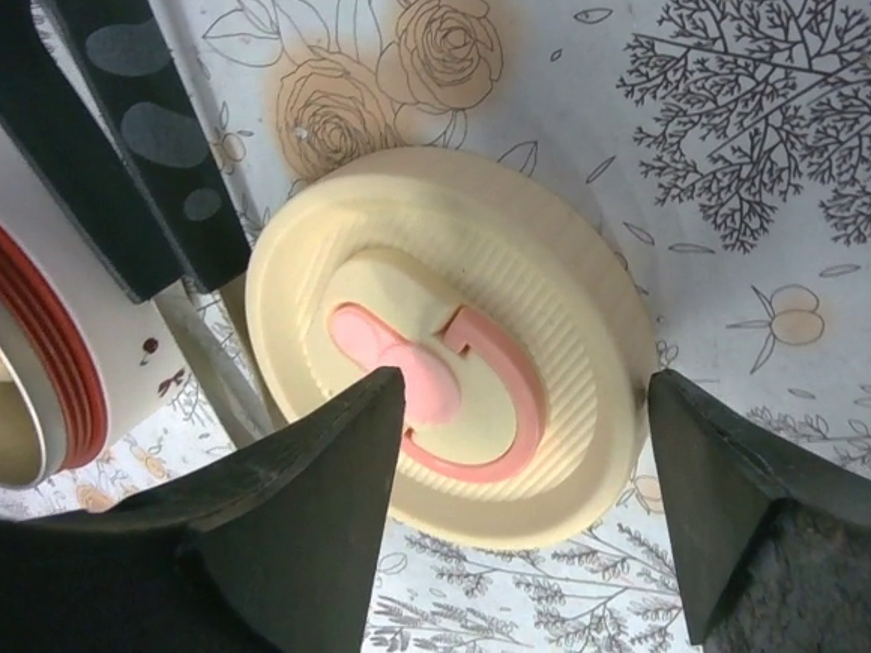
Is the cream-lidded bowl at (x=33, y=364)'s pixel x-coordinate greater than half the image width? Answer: no
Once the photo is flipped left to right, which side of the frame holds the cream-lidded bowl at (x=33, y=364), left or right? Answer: right
